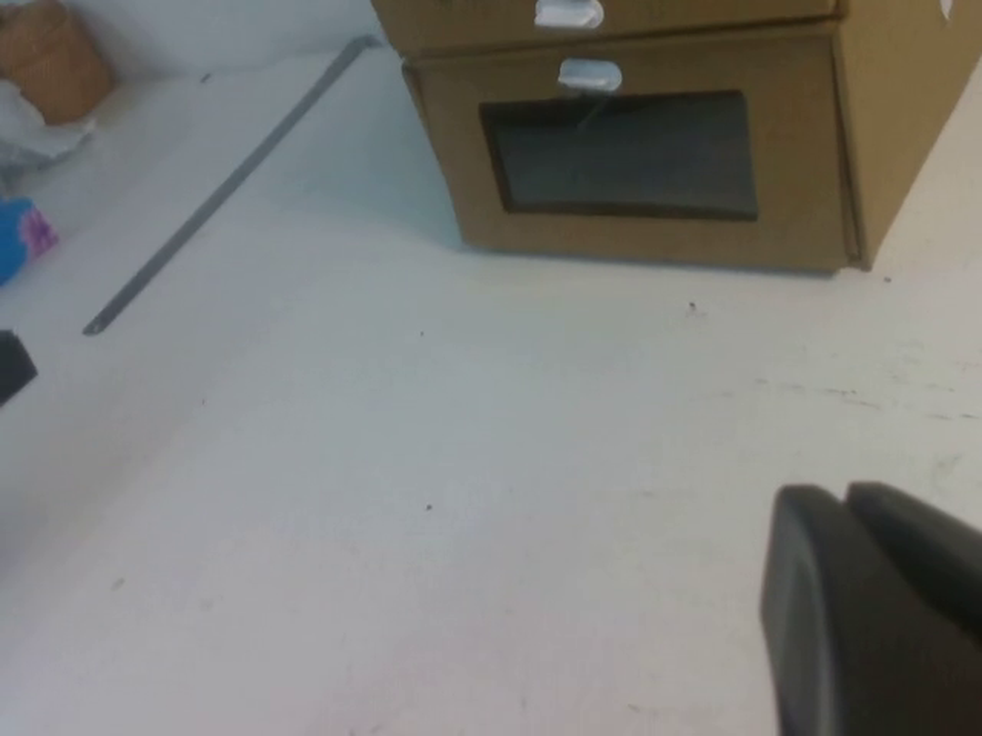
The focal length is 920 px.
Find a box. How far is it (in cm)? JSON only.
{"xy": [769, 146], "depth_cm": 48.2}
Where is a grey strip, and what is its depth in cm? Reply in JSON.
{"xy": [158, 261], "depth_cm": 89.7}
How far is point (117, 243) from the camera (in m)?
0.977
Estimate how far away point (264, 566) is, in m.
0.514
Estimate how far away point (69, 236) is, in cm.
104.8
